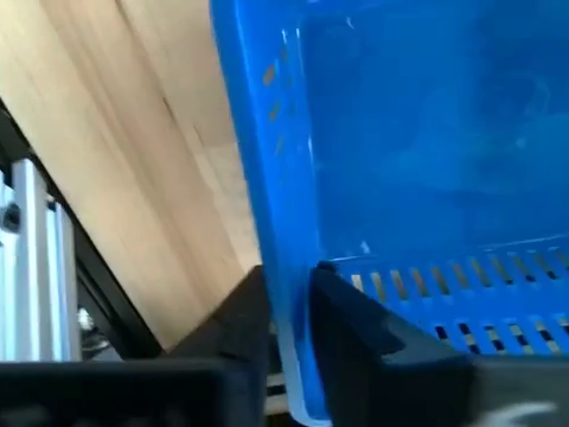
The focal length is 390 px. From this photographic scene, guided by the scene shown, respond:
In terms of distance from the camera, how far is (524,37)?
0.114m

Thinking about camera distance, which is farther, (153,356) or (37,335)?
(153,356)

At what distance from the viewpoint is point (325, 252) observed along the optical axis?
14.5cm

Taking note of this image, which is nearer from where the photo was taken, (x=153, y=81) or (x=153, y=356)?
(x=153, y=81)

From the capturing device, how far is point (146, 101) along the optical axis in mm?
120

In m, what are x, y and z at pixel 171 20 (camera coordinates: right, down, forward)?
(-0.033, -0.056, 0.109)

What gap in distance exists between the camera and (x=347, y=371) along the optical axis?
0.074 metres

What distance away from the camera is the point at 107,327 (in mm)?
169

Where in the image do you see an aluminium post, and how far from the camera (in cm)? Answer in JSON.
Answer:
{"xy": [18, 273], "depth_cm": 12.0}

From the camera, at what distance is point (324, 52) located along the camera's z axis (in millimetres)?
113

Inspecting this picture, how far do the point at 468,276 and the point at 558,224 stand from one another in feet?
0.127

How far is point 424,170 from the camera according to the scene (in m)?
0.134

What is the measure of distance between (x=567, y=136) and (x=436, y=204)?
44 mm

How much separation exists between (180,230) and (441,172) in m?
0.095

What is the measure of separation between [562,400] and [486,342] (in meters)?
0.097

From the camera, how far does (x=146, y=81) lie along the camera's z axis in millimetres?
117

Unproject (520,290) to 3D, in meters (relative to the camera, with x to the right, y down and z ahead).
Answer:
(0.080, 0.026, 0.137)

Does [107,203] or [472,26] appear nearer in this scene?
[472,26]
